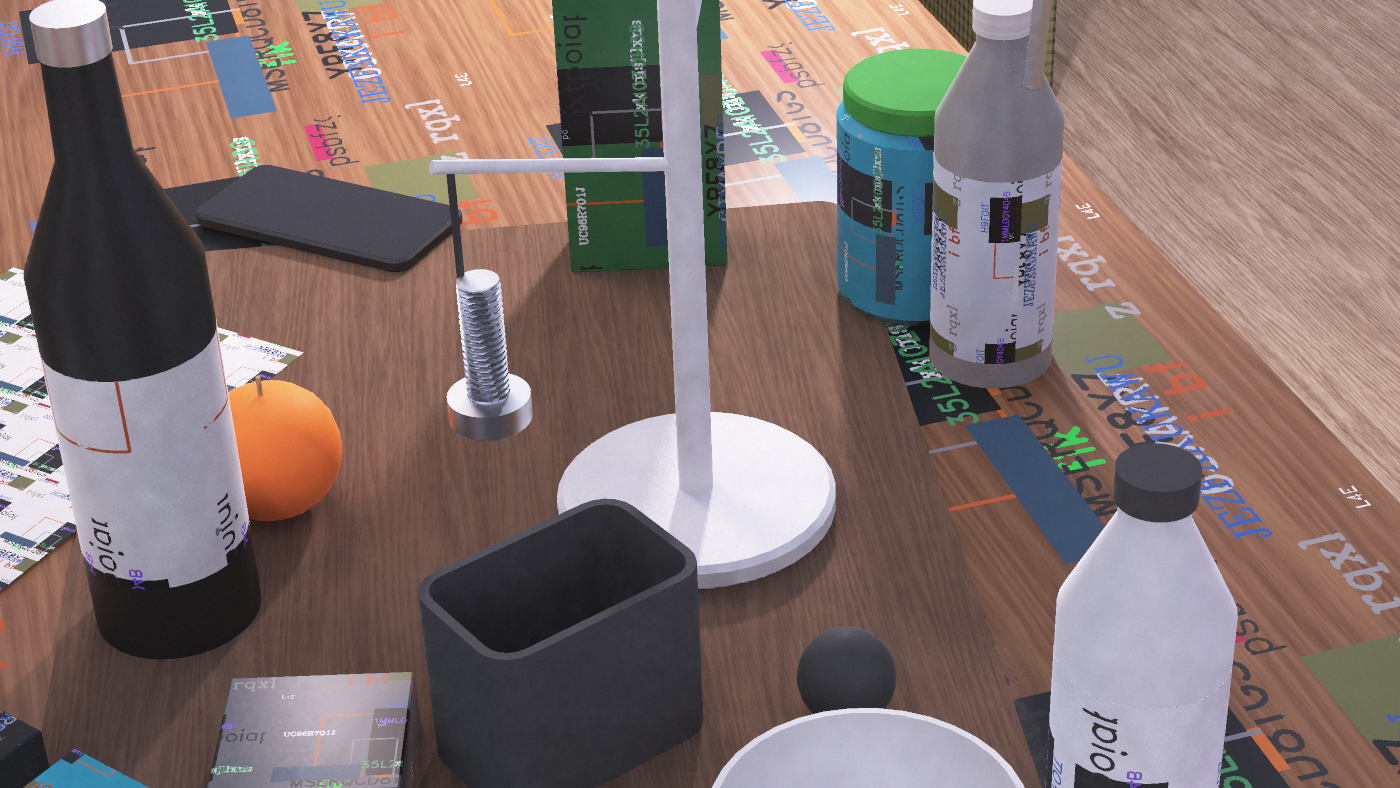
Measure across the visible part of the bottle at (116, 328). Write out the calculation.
Physical size ~ 7.4 cm
Edges: (38, 345), (213, 309)
Size in the image = sqrt((213 - 38)**2 + (345 - 309)**2) = 179 px
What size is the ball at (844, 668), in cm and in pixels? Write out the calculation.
Physical size ~ 4.1 cm
Edges: (797, 672), (894, 665)
Size in the image = sqrt((894 - 797)**2 + (672 - 665)**2) = 97 px
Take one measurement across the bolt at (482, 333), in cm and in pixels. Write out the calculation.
Physical size ~ 7.8 cm
Edges: (477, 269), (492, 440)
Size in the image = sqrt((492 - 477)**2 + (440 - 269)**2) = 172 px
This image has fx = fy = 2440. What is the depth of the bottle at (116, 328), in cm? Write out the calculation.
Depth = focal length * physical size / size in the image = 2440 * 7.4 / 179 = 100.9 cm
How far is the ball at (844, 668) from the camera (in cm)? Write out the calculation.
Depth = focal length * physical size / size in the image = 2440 * 4.1 / 97 = 103.1 cm
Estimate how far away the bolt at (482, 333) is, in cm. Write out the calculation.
Depth = focal length * physical size / size in the image = 2440 * 7.8 / 172 = 110.7 cm
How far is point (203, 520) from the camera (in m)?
1.078
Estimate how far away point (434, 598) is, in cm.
101.2
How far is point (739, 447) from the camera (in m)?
1.211
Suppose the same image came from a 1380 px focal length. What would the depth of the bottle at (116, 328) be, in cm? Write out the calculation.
Depth = focal length * physical size / size in the image = 1380 * 7.4 / 179 = 57.1 cm
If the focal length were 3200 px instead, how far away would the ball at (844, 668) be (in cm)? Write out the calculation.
Depth = focal length * physical size / size in the image = 3200 * 4.1 / 97 = 135.3 cm
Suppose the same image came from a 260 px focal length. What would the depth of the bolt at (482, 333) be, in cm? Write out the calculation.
Depth = focal length * physical size / size in the image = 260 * 7.8 / 172 = 11.8 cm
